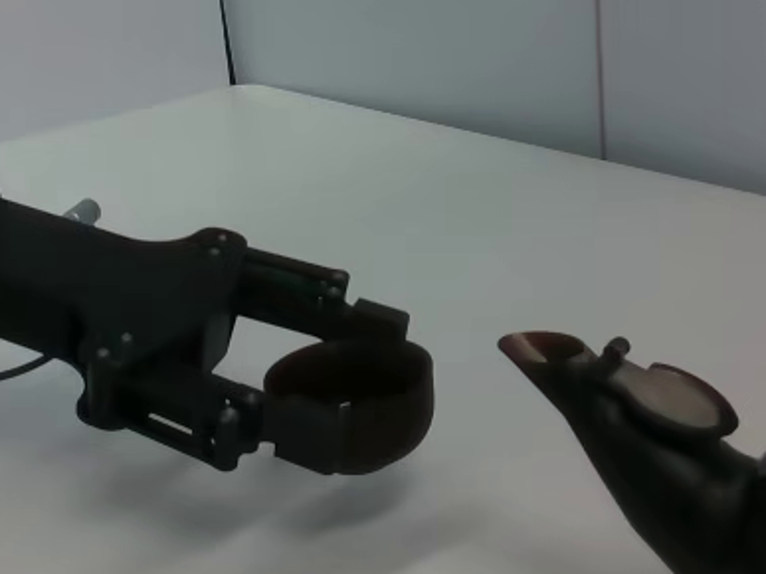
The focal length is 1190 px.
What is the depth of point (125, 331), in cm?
34.1
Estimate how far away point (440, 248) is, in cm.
59.3
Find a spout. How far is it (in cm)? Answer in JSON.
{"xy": [648, 426], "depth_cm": 24.3}
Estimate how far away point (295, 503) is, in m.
0.39
